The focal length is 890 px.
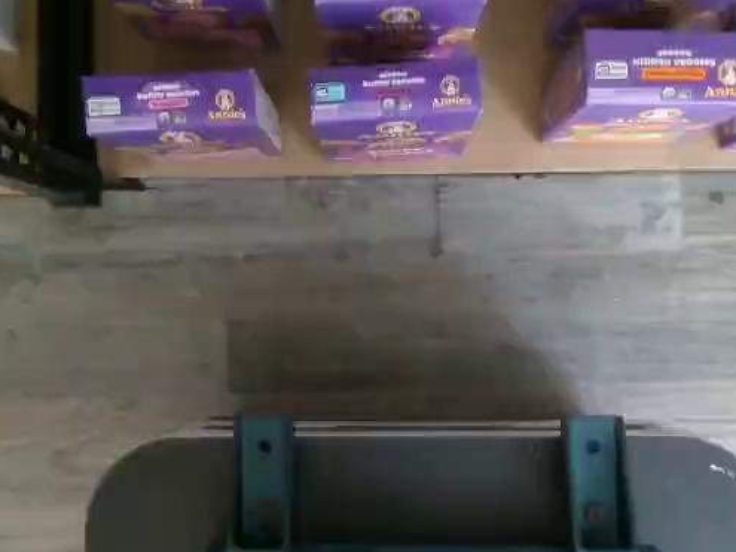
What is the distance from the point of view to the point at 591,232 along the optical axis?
1.009 metres

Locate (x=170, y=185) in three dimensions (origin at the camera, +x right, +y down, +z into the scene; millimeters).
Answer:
(-226, -104, 1029)

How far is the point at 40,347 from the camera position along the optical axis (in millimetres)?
1031

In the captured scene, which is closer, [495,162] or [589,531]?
[589,531]

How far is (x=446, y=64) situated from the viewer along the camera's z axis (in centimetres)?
72.8

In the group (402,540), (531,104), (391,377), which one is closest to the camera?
(402,540)

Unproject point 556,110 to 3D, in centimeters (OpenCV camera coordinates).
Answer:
(17.8, -15.6, 85.3)

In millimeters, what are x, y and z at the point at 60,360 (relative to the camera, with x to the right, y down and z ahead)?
(-353, 97, 1030)

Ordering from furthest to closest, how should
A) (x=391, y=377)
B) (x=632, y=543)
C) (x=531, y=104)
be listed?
1. (x=391, y=377)
2. (x=531, y=104)
3. (x=632, y=543)

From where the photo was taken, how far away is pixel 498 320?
3.314ft

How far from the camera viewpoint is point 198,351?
102.3 centimetres

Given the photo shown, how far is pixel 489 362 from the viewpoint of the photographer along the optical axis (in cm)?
100.9

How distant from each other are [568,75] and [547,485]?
0.358 m

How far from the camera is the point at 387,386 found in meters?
1.014

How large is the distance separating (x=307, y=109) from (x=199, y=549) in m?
0.478

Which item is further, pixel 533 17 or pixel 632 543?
pixel 533 17

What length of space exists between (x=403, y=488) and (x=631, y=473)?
0.556 ft

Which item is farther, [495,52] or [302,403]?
[302,403]

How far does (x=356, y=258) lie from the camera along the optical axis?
1019 millimetres

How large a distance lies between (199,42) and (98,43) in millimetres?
109

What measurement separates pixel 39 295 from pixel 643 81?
694 millimetres

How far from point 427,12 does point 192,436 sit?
0.401 meters

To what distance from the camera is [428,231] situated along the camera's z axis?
40.01 inches
